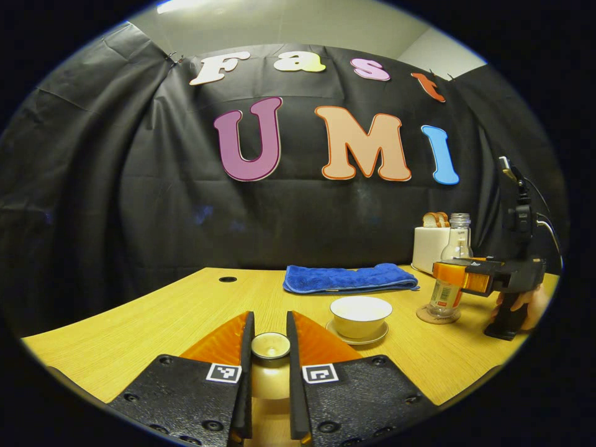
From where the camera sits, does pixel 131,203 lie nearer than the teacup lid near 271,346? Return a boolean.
false
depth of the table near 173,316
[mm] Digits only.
262
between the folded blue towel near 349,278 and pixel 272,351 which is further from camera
folded blue towel near 349,278
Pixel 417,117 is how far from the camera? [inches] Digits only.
24.8
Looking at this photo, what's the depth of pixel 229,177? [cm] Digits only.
64.4
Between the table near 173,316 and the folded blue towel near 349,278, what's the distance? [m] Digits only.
0.383
